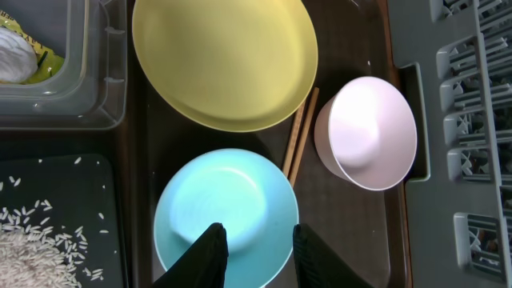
Only counting the approach direction, the pink-white bowl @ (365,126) is forward of the fingertip plane by 223 mm.
To be in line with the white tissue-like scrap, the fingertips should slide 169 mm left.
The white tissue-like scrap sits 182 mm from the camera.
Relative to the jaws, the side-to-side position of the pink-white bowl is 131 mm right.
